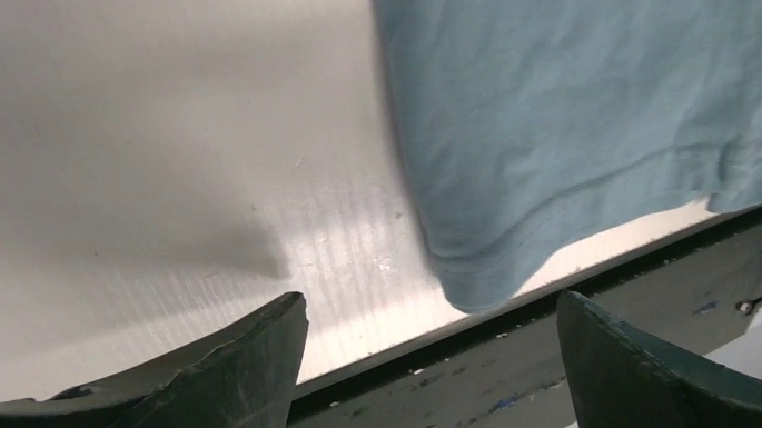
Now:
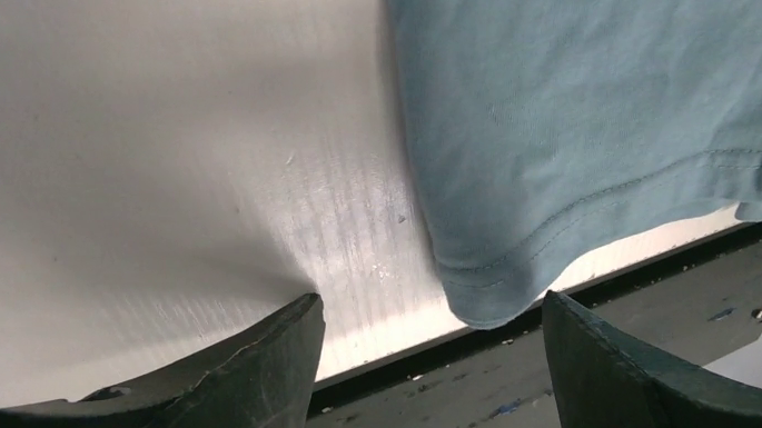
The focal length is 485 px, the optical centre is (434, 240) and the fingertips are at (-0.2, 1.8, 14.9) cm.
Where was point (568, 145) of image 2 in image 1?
[545, 143]
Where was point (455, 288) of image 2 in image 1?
[449, 276]
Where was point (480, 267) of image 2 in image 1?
[470, 255]
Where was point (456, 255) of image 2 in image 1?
[448, 245]
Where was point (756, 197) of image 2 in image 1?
[721, 187]
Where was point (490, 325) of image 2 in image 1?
[482, 310]
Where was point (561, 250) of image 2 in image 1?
[544, 240]
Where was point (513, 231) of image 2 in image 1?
[498, 222]
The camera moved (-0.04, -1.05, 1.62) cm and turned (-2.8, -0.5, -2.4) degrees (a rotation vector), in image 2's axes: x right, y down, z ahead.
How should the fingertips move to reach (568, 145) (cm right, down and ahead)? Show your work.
Same point in image 1: (545, 143)
Lens distortion: small
Corrected for the turn = (545, 143) rotated by (2.8, 0.5, 2.4) degrees = (555, 123)
Disparity in y = 123 − 145 = -22 px
Pixels from centre = 123 − 240 = -117 px
Depth = (focal length × move down − pixels from centre × move ahead) ÷ disparity = (485 × (-1.05) − (-117) × 1.62) ÷ (-22) = (-509.25 − (-189.54)) ÷ (-22) = -319.71 ÷ (-22) = 14.5 cm
Right of the camera = (x − centre x) × depth ÷ focal length = (568 − 434) × 14.5 ÷ 485 = 4.0 cm
Down from the camera = (y − centre y) × depth ÷ focal length = (145 − 240) × 14.5 ÷ 485 = -2.8 cm
From the fingertips = (right, down, depth) − fingertips = (4.0, -2.8, 14.5) − (-0.2, 1.8, 14.9) = (4.2, -4.6, -0.4) cm
Is that point where the fingertips would close? no
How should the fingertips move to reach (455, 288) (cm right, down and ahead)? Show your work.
Same point in image 1: (449, 276)
Lens distortion: small
Corrected for the turn = (449, 276) rotated by (2.8, 0.5, 2.4) degrees = (452, 253)
Disparity in y = 253 − 288 = -35 px
Pixels from centre = 253 − 240 = 13 px
Depth = (focal length × move down − pixels from centre × move ahead) ÷ disparity = (485 × (-1.05) − 13 × 1.62) ÷ (-35) = (-509.25 − 21.06) ÷ (-35) = -530.31 ÷ (-35) = 15.2 cm
Right of the camera = (x − centre x) × depth ÷ focal length = (455 − 434) × 15.2 ÷ 485 = 0.7 cm
Down from the camera = (y − centre y) × depth ÷ focal length = (288 − 240) × 15.2 ÷ 485 = 1.5 cm
From the fingertips = (right, down, depth) − fingertips = (0.7, 1.5, 15.2) − (-0.2, 1.8, 14.9) = (0.9, -0.3, 0.3) cm
Is that point where the fingertips would close? yes
